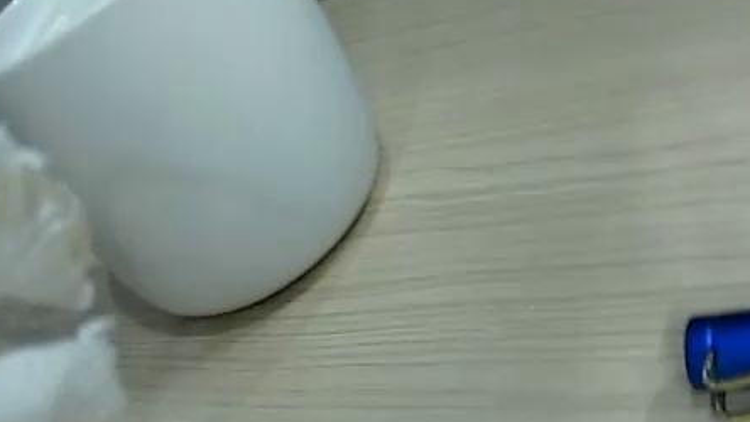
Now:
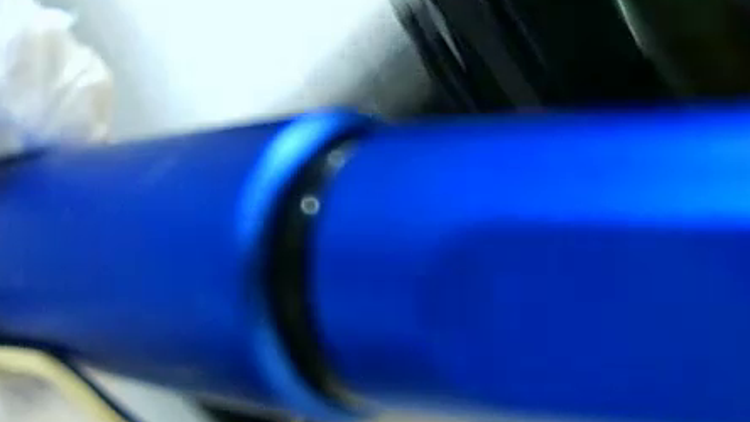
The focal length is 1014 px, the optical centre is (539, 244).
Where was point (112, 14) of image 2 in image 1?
out of view
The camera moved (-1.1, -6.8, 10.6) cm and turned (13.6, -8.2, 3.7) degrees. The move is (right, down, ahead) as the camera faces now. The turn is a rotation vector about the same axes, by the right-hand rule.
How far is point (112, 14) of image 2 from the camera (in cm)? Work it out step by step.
Same point in image 1: out of view, so can't triangulate
Estimated depth: about 35.7 cm
